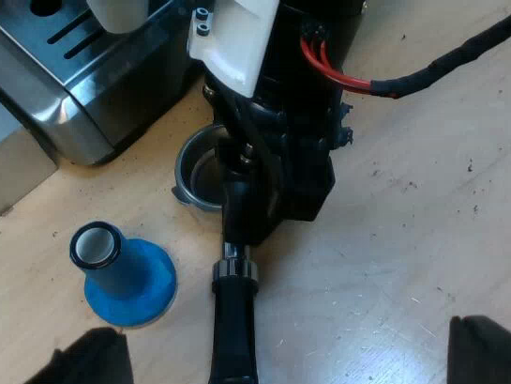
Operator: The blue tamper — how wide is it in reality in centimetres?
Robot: 4.9
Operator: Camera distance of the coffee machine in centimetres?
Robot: 31.6
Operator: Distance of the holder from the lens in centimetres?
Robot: 29.5
